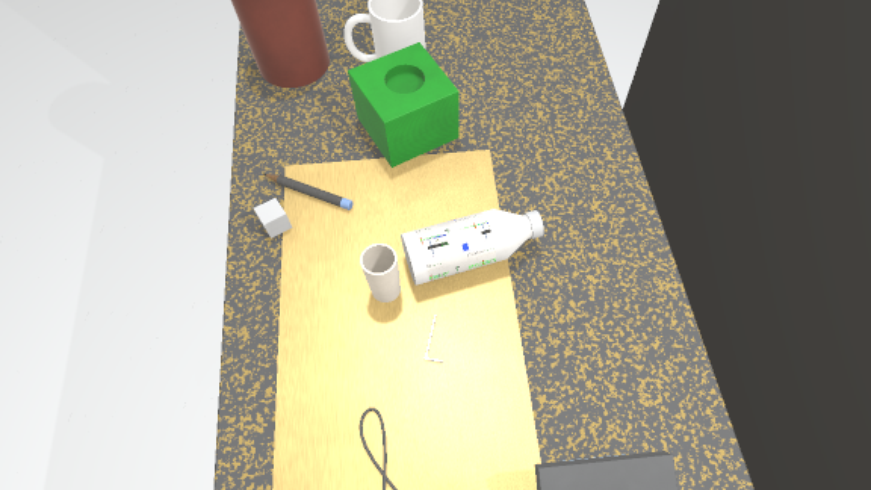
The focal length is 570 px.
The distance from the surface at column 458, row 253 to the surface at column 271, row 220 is 21.9 centimetres.
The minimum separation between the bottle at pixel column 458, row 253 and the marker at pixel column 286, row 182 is 8.8 centimetres.
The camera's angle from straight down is 32 degrees.
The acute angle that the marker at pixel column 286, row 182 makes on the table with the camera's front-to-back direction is 62 degrees.
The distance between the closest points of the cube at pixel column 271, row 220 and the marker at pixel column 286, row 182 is 3.0 centimetres.
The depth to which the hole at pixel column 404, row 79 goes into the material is 1.2 centimetres.
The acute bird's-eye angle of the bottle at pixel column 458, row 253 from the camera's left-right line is 17 degrees.
